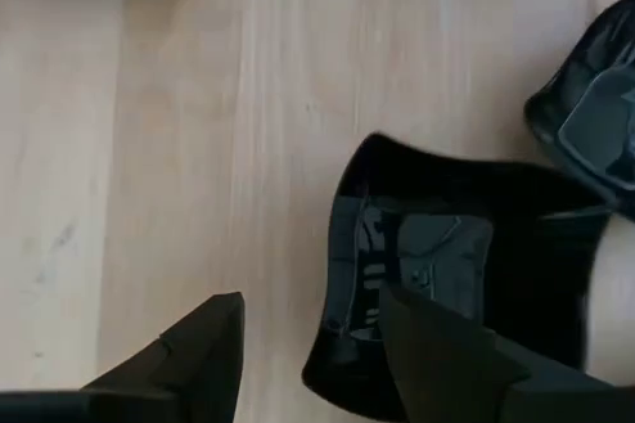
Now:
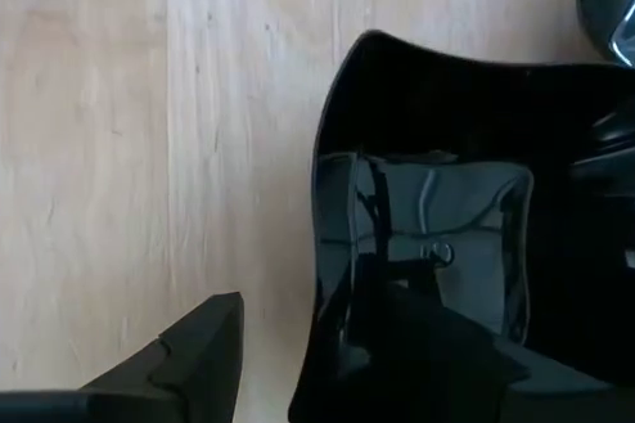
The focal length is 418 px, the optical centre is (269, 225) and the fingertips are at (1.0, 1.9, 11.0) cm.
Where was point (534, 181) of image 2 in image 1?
[493, 229]
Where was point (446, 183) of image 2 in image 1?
[426, 228]
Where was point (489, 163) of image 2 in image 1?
[459, 216]
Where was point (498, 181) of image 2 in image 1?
[463, 231]
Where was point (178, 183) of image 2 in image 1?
[236, 212]
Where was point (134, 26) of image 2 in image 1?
[213, 105]
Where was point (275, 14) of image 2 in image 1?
[314, 99]
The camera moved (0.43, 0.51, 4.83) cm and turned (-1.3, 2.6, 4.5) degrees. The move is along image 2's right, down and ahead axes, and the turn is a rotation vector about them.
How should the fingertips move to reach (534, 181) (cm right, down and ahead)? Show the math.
Match in image 1: (493, 229)
Lens distortion: small
With the camera's turn undone = (493, 229) rotated by (1.3, -2.6, -4.5) degrees = (469, 203)
Disparity in x = 469 - 534 = -65 px
Pixels from centre = 469 - 269 = 200 px
Depth = (focal length * move right - pixels from centre * move ahead) / disparity = (418 * 0.43 - 200 * 4.83) / (-65) = (179.74 - 966) / (-65) = -786.26 / (-65) = 12.1 cm
Right of the camera = (x - centre x) * depth / focal length = (534 - 269) * 12.1 / 418 = 7.7 cm
Down from the camera = (y - centre y) * depth / focal length = (181 - 225) * 12.1 / 418 = -1.3 cm
Offset = (right, down, depth) - fingertips = (7.7, -1.3, 12.1) - (1.0, 1.9, 11.0) = (6.7, -3.2, 1.1) cm
Is that point where the fingertips would close? no
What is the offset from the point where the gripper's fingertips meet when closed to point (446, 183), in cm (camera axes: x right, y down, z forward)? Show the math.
Match in image 1: (426, 228)
Lens distortion: small
With the camera's turn undone = (426, 228) rotated by (1.3, -2.6, -4.5) degrees = (404, 207)
Disparity in x = 404 - 446 = -42 px
Pixels from centre = 404 - 269 = 135 px
Depth = (focal length * move right - pixels from centre * move ahead) / disparity = (418 * 0.43 - 135 * 4.83) / (-42) = (179.74 - 652.05) / (-42) = -472.31 / (-42) = 11.2 cm
Right of the camera = (x - centre x) * depth / focal length = (446 - 269) * 11.2 / 418 = 4.7 cm
Down from the camera = (y - centre y) * depth / focal length = (183 - 225) * 11.2 / 418 = -1.1 cm
Offset = (right, down, depth) - fingertips = (4.7, -1.1, 11.2) - (1.0, 1.9, 11.0) = (3.7, -3.0, 0.2) cm
Is that point where the fingertips would close? no
